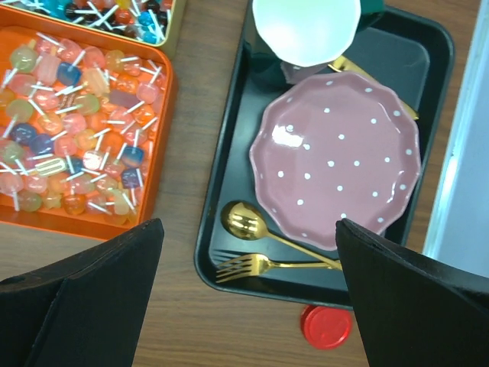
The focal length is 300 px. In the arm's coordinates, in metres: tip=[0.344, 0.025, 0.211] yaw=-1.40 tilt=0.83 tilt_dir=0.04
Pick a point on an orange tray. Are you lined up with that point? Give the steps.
Orange tray: at (19, 26)
Spot straight below the gripper: (226, 194)
Error right in the image ≈ -0.201 m
Error up in the image ≈ 0.168 m
Image right, in the arm's axes = (cos(yaw), sin(yaw)) = (cos(-1.40), sin(-1.40)) = (0.170, -0.985)
Image up, in the arm's axes = (-sin(yaw), cos(yaw)) = (0.985, 0.170)
Move = error right * image right + error up * image up = -0.201 * (0.170, -0.985) + 0.168 * (0.985, 0.170) = (0.131, 0.227) m
Goal = tip + move = (0.344, 0.025) + (0.131, 0.227) = (0.475, 0.252) m
Distance to move = sqrt(0.131^2 + 0.227^2) = 0.262 m
Lined up (within 0.02 m)? 0.262 >= 0.02, so no
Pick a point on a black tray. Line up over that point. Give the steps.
Black tray: at (406, 51)
Spot straight below the gripper: (226, 194)
Error right in the image ≈ 0.216 m
Error up in the image ≈ 0.169 m
Image right, in the arm's axes = (cos(yaw), sin(yaw)) = (cos(-1.40), sin(-1.40)) = (0.170, -0.985)
Image up, in the arm's axes = (-sin(yaw), cos(yaw)) = (0.985, 0.170)
Move = error right * image right + error up * image up = 0.216 * (0.170, -0.985) + 0.169 * (0.985, 0.170) = (0.203, -0.184) m
Goal = tip + move = (0.344, 0.025) + (0.203, -0.184) = (0.547, -0.159) m
Distance to move = sqrt(0.203^2 + (-0.184)^2) = 0.274 m
Lined up to begin with (within 0.02 m)? 0.274 >= 0.02, so no
